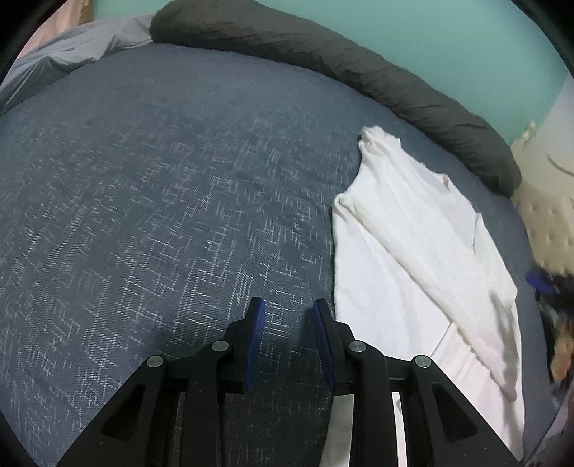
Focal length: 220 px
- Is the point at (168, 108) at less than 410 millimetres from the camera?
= Yes
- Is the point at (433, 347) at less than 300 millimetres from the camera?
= Yes
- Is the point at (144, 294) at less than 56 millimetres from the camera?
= No
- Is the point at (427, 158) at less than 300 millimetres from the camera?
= No
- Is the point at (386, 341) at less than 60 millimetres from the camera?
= No
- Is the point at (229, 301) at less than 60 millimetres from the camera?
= No
